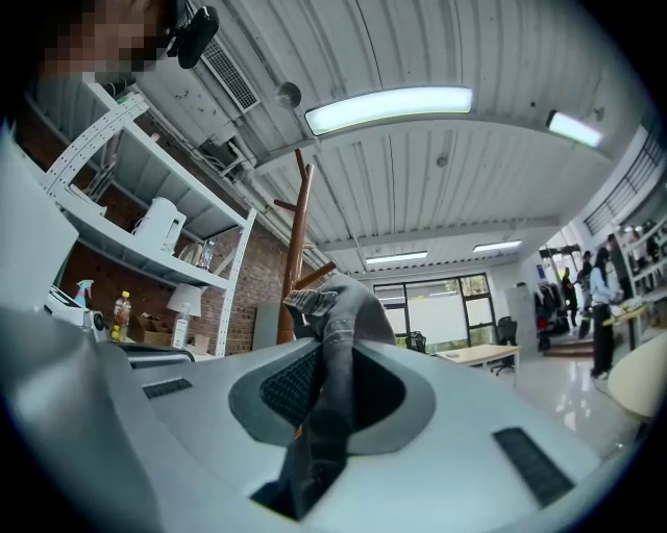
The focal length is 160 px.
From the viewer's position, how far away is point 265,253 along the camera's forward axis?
6.619ft

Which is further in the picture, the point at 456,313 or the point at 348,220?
the point at 456,313

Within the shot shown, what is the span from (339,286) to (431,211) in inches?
106.20

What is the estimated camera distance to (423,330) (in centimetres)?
373.9

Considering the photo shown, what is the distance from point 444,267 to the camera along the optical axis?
150.15 inches

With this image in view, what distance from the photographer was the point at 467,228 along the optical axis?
7.675 ft

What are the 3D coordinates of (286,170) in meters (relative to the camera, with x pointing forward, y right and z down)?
(1.675, -0.582, -1.102)

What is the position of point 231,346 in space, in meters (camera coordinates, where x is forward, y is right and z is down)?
(1.318, -1.044, 0.850)

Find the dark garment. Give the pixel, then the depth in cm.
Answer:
(350, 308), 10.2 cm

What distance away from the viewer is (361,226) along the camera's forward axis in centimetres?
264.9

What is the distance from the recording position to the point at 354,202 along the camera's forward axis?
2154 mm

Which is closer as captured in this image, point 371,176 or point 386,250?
point 371,176

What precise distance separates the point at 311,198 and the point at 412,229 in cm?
184.0

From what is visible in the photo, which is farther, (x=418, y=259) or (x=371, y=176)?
(x=418, y=259)

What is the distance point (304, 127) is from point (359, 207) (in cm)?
129.9

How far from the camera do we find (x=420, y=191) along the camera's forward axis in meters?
1.857

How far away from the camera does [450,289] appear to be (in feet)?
12.640

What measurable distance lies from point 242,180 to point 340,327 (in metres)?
1.782
